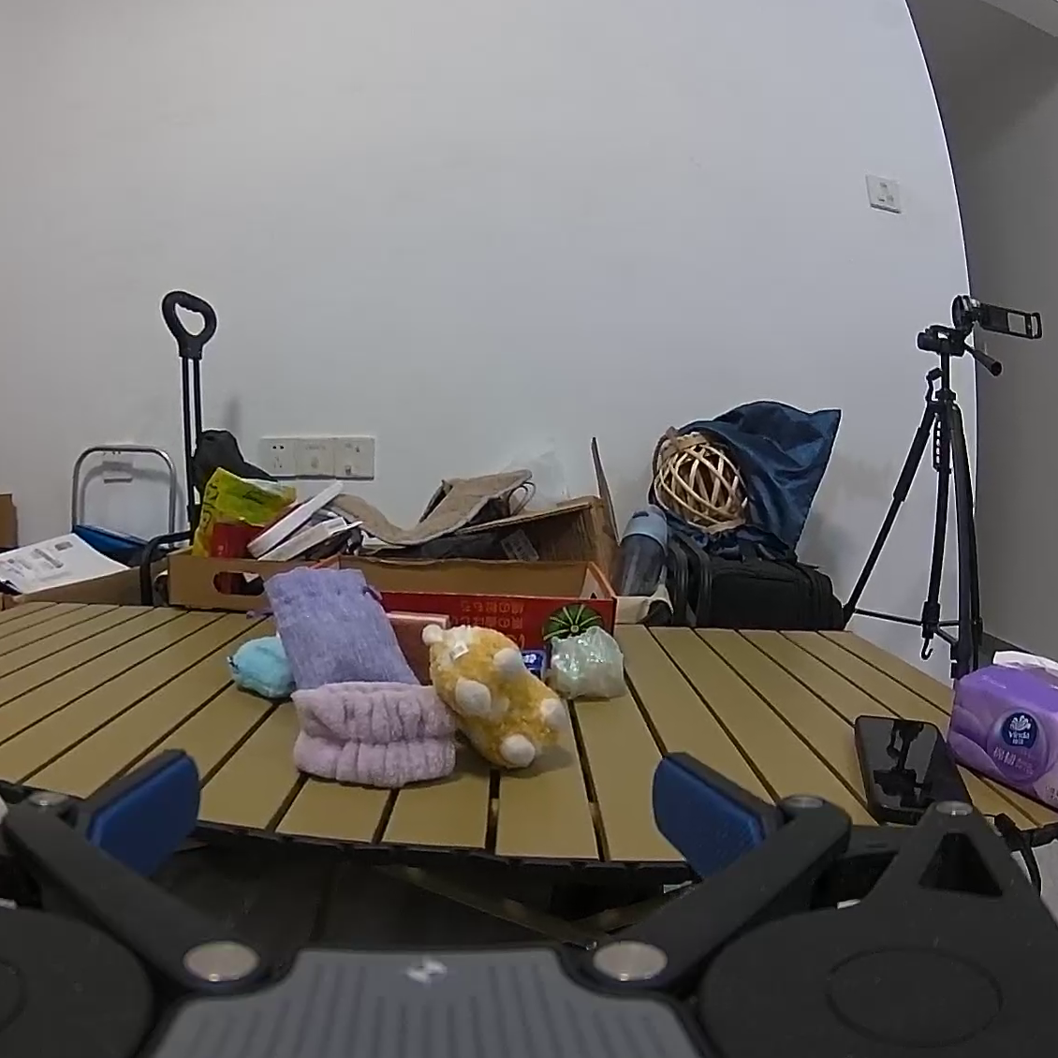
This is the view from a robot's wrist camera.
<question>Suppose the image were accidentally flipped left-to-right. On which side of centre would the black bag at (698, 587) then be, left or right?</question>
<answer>left</answer>
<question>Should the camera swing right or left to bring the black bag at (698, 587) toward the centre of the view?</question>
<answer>right</answer>
